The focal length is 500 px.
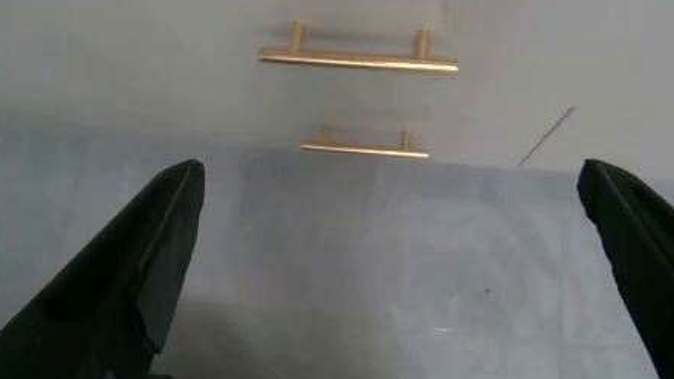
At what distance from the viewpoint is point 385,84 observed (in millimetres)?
425

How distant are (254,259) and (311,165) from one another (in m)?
0.171

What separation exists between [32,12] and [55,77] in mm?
119

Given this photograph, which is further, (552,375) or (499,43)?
(552,375)

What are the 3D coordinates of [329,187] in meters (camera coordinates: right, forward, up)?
(-0.011, 0.798, 0.003)

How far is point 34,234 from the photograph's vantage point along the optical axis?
0.830 metres

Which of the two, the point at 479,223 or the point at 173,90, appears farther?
the point at 479,223

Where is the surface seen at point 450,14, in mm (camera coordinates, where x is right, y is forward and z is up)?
(75, 330, 116)

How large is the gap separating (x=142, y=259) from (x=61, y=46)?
40.3 centimetres

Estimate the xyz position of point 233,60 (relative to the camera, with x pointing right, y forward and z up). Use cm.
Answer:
(-8.4, 41.3, 10.5)

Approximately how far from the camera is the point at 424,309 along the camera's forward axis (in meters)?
0.748

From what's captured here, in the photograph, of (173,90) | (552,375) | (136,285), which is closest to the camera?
(136,285)

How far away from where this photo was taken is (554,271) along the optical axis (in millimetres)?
749

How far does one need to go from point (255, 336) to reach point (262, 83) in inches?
17.63

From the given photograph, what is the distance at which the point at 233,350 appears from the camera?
2.493 ft

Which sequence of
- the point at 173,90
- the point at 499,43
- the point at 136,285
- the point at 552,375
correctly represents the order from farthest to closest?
the point at 552,375, the point at 173,90, the point at 499,43, the point at 136,285

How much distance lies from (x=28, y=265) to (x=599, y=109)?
33.14 inches

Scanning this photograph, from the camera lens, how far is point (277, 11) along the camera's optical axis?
34.4 cm

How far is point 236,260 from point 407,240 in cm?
26.5

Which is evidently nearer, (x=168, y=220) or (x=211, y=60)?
(x=168, y=220)

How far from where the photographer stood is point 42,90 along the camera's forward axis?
528mm

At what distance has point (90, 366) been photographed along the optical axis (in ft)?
0.256

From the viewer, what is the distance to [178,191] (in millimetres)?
114
